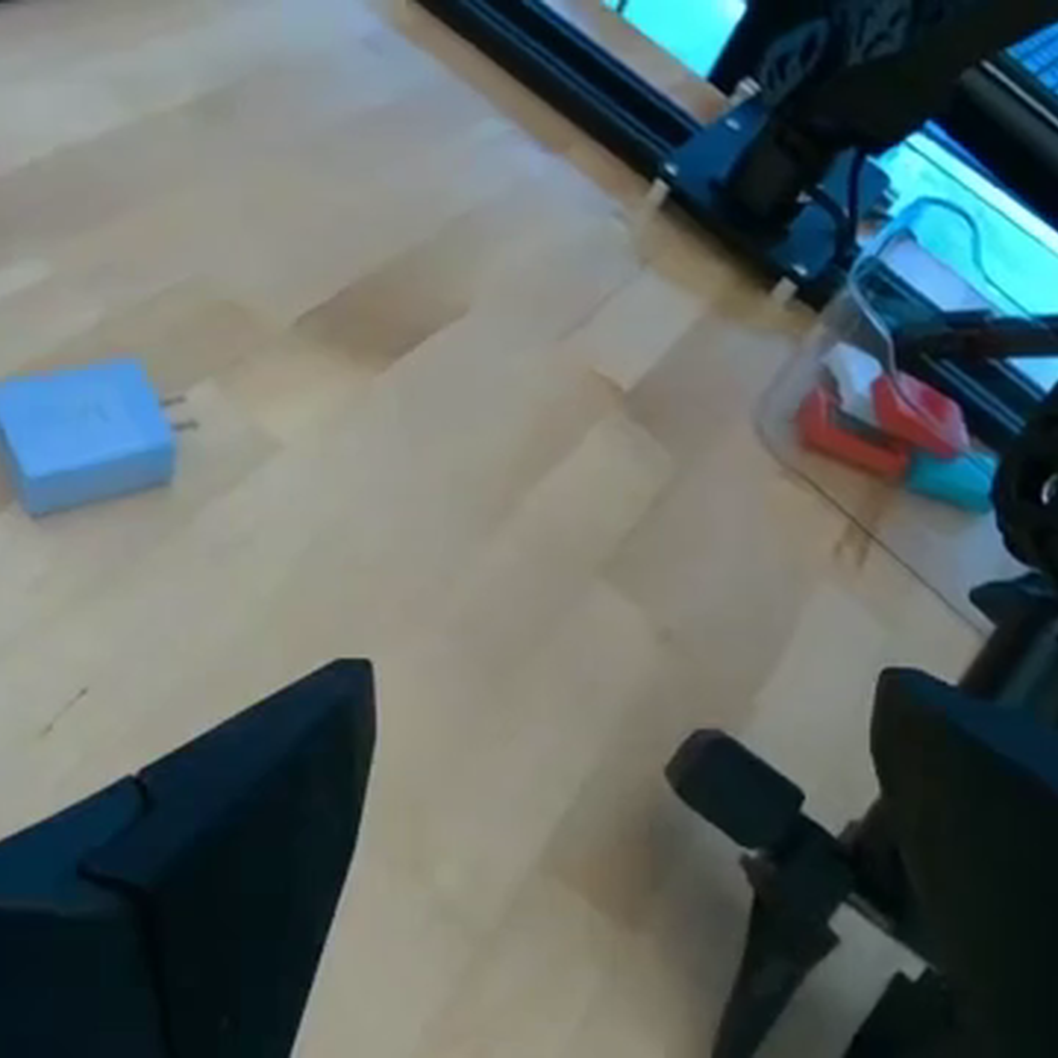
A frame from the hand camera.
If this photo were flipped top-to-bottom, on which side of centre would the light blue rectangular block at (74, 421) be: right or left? Left.
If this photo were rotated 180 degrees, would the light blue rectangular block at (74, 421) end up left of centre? No.
